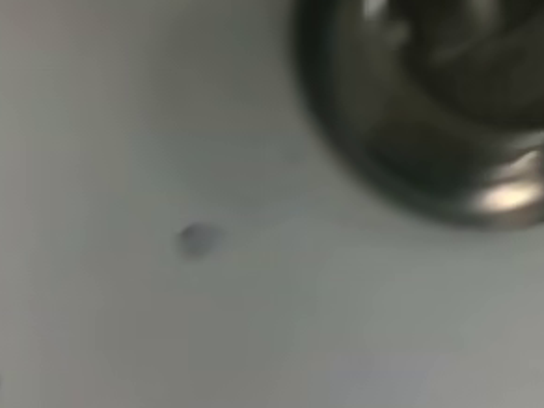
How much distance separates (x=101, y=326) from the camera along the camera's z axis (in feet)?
0.984

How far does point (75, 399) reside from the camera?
0.299 m

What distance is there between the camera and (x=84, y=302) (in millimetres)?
301

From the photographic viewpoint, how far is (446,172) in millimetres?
288

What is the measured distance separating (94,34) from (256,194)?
6.2 cm

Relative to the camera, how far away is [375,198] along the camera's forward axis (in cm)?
29.6

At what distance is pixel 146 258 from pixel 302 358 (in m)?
0.049

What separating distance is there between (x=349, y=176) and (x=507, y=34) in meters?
0.055

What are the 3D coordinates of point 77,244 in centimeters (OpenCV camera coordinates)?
(-5.2, 1.1, 30.3)

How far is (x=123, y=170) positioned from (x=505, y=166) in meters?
0.101

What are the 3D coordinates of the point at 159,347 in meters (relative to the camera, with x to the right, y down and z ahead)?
(-0.030, 0.038, 0.298)

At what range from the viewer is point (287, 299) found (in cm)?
29.6

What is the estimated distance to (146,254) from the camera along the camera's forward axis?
0.301m

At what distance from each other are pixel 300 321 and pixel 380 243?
29 millimetres

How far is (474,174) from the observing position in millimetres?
287

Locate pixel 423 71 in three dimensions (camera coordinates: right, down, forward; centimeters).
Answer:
(3.8, -3.3, 28.4)

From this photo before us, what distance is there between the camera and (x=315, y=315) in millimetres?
294

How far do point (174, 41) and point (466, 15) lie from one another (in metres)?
0.079
